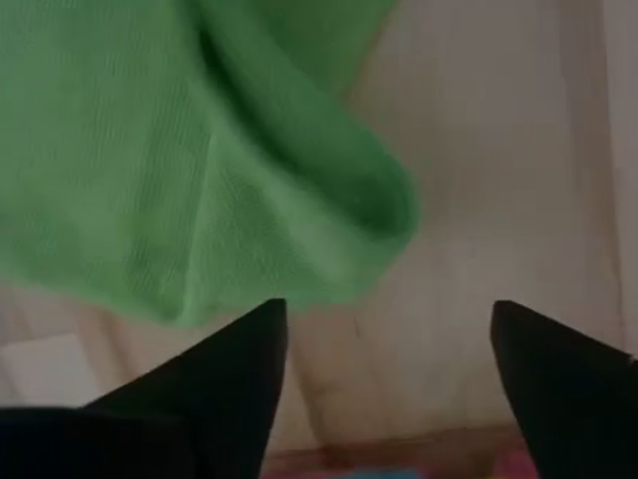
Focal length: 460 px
[request] From where this photo was taken, how far away is pixel <225, 323> in centimeters? Round it.
[reply] 20
[request] depth of pixel <273, 141>
Answer in centimeters. Round it.
[reply] 16
[request] Which is at a greater distance from the camera, pixel <587, 402> or pixel <435, 253>?
[reply] pixel <435, 253>
